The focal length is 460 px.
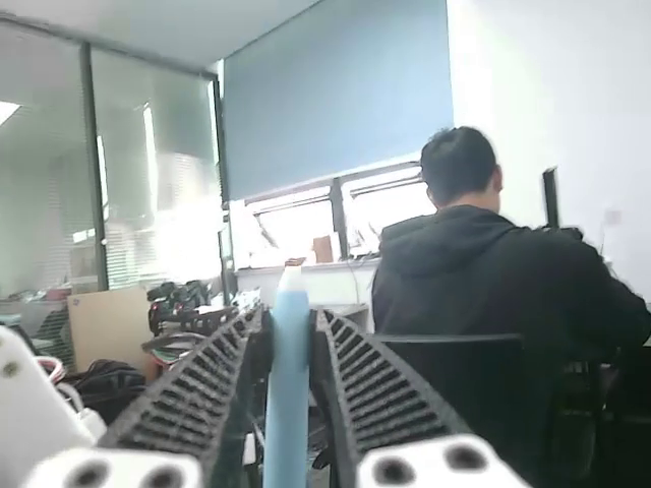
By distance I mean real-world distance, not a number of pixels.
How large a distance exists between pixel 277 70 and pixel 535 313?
91.37 inches

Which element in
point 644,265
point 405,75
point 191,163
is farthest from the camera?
point 191,163

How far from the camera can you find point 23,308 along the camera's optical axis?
7.291 ft

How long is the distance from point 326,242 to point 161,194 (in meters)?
1.042

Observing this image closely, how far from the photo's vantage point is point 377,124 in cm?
224.1

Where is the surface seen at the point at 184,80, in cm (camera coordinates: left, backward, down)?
(84.6, -290.2, -98.2)

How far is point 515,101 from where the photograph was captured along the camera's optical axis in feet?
5.885

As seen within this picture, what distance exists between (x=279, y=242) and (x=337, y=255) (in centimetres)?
42.5

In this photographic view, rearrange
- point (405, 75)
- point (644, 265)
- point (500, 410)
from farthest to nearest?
point (405, 75), point (644, 265), point (500, 410)

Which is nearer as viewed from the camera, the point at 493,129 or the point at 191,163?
the point at 493,129

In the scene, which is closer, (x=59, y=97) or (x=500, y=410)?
(x=500, y=410)

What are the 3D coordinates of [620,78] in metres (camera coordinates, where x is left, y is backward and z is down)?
(-1.019, -1.563, -0.538)

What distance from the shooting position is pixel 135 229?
264.4cm

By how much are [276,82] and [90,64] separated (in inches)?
40.50

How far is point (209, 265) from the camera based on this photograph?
9.494 feet

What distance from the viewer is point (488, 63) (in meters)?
1.850

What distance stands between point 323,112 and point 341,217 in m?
0.563

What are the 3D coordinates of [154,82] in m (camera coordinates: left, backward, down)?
(0.995, -2.785, -0.930)

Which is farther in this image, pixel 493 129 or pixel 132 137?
pixel 132 137

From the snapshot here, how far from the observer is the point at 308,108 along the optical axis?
2.512 metres

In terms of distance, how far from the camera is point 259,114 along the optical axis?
2.746 meters

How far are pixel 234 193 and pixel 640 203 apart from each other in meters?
2.100

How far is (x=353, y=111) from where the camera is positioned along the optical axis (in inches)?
91.66
